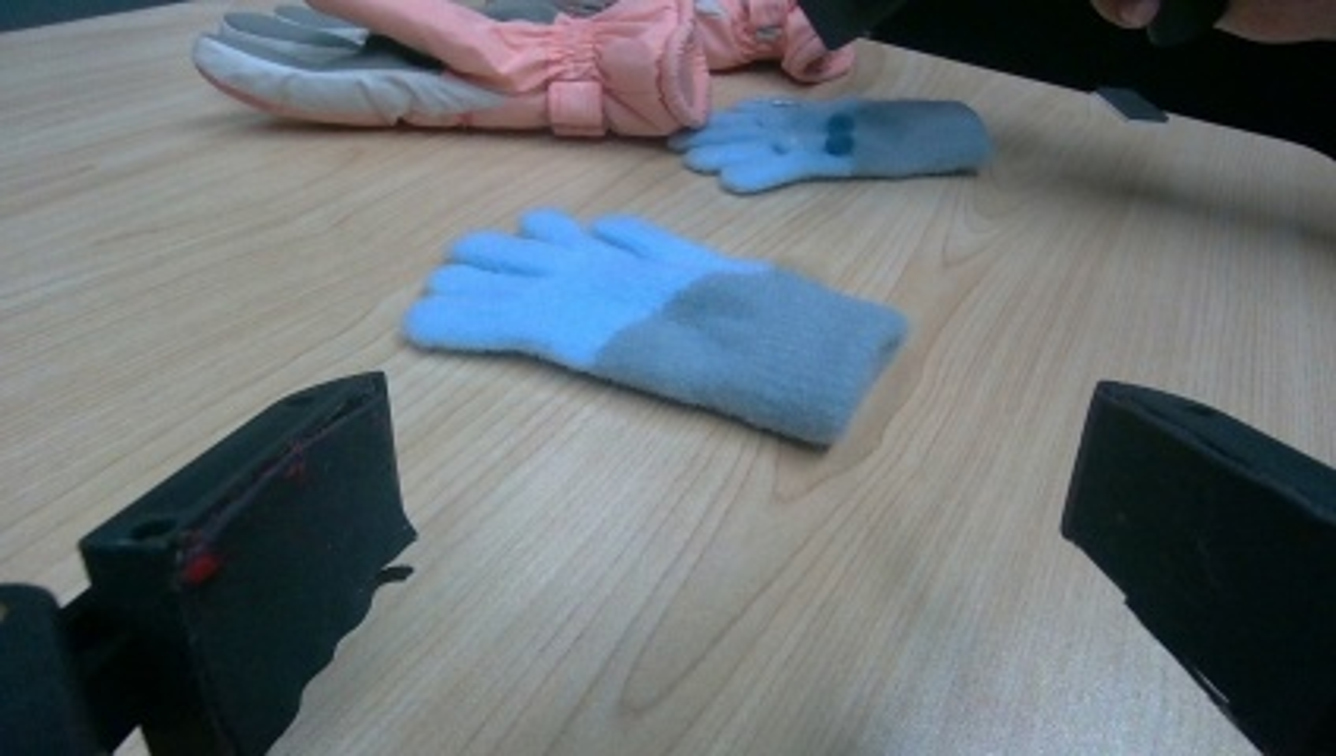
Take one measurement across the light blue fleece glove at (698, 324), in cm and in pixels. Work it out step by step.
True span ≈ 13.2 cm
Opposite edges: (449, 262), (880, 369)
Span in the image = √((880 - 449)² + (369 - 262)²) = 444 px
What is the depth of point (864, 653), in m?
0.13
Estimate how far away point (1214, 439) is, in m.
0.07
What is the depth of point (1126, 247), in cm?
26.0
